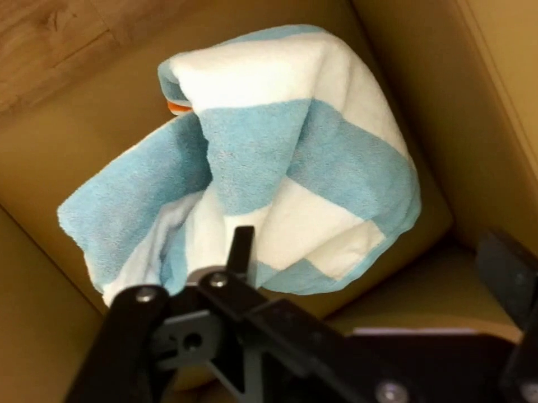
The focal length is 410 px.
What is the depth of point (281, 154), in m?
0.397
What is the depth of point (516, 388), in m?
0.071
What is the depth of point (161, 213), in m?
0.438
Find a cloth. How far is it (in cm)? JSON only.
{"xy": [251, 157], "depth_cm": 37.3}
